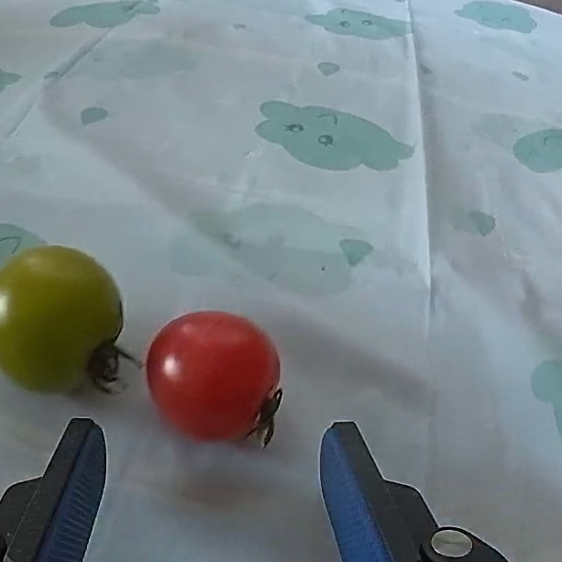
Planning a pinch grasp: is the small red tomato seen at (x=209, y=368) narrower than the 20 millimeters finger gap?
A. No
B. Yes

A

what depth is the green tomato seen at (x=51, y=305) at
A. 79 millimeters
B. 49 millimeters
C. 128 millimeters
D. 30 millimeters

C

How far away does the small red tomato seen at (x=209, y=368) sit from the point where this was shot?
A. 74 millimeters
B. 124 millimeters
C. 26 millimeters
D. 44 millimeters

B

